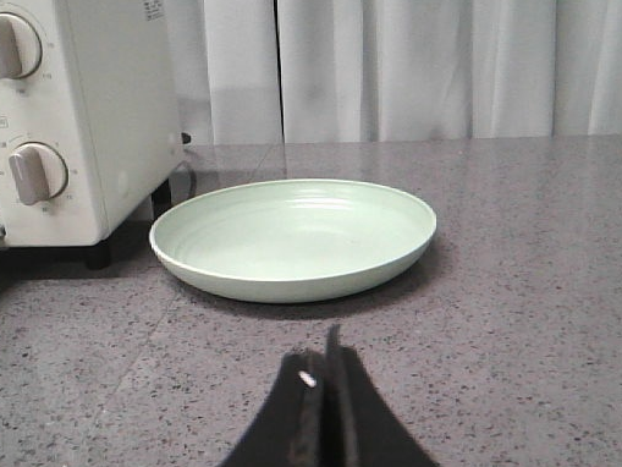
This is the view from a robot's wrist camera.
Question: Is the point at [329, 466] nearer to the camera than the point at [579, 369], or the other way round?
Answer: The point at [329, 466], I think.

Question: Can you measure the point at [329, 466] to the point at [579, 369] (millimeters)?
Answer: approx 228mm

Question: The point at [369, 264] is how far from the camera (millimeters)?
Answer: The point at [369, 264] sits about 399mm away.

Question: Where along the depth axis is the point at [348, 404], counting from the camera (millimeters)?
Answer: I'd estimate 90mm.

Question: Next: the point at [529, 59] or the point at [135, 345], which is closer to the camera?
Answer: The point at [135, 345] is closest.

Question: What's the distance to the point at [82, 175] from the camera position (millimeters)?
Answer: I'd say 374mm.

